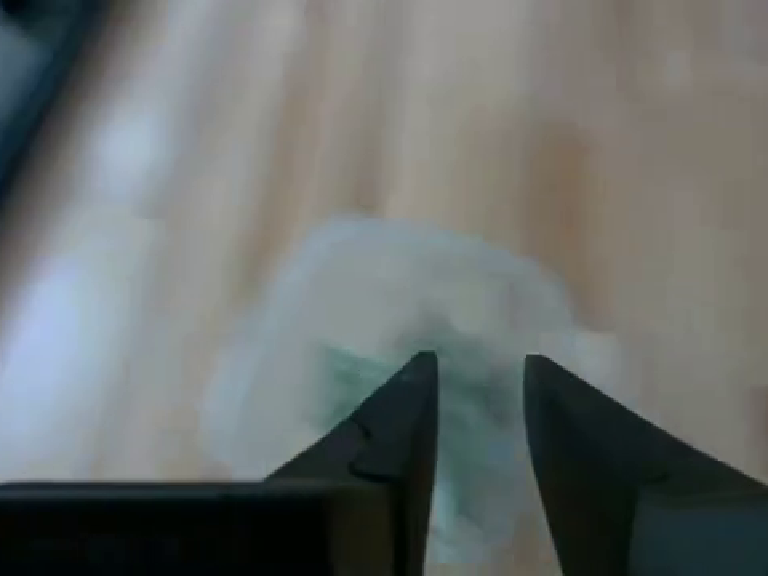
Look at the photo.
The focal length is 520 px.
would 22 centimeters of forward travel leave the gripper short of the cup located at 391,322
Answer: no
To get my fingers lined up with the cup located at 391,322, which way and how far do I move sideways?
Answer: left by 3.0 centimeters
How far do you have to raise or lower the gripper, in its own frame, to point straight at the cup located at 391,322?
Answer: down by 2.4 centimeters
